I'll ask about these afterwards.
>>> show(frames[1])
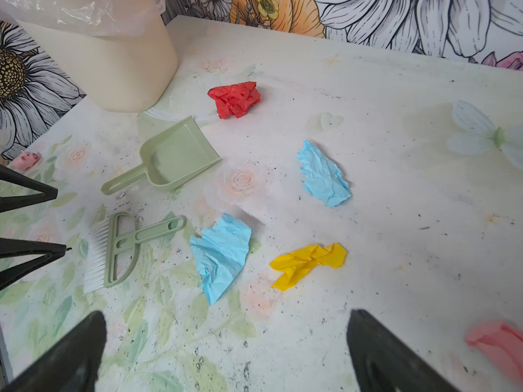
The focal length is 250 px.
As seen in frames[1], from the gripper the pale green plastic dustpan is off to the left.
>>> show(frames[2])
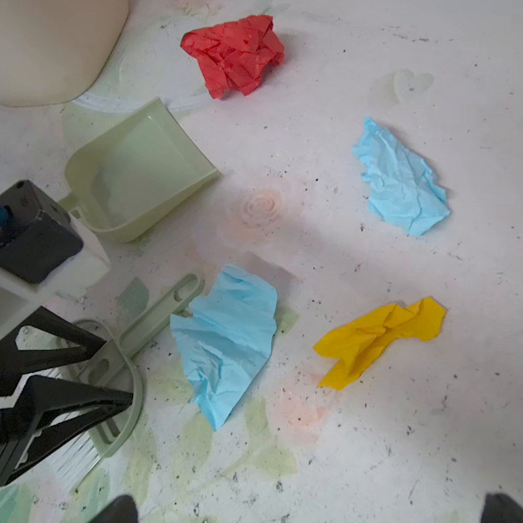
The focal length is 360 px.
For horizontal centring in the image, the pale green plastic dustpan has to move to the right.
